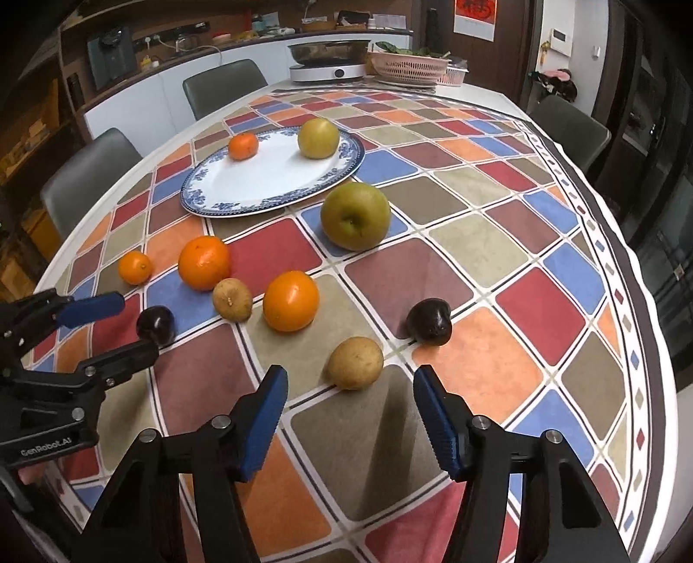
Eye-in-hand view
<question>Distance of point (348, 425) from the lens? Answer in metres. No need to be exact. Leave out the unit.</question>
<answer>0.13</answer>
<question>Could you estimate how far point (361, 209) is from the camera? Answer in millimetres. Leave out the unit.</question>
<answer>163</answer>
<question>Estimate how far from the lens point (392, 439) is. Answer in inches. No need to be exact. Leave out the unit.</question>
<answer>5</answer>
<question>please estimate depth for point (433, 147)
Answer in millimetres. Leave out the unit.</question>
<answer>304</answer>
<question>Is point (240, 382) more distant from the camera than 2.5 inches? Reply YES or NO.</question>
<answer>YES</answer>
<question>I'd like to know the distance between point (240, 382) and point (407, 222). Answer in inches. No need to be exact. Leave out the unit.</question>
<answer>7</answer>
